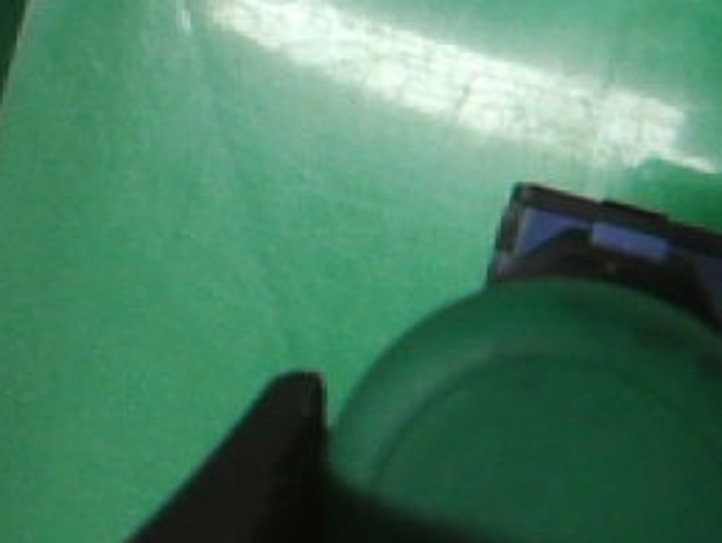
### How far from the camera would you say the spot at pixel (701,466) is? No need to be exact. Spell it out.
Ten centimetres.

### How far back from the lens is the spot at pixel (359,141)? No need to be exact. Spell it out.
Twenty-three centimetres.

### Under 9.9 centimetres from the camera, the spot at pixel (216,337)?
No.

### Please tell me the depth of the spot at pixel (107,407) as seen from the camera. No need to be exact. Spell it out.
Twenty-five centimetres.

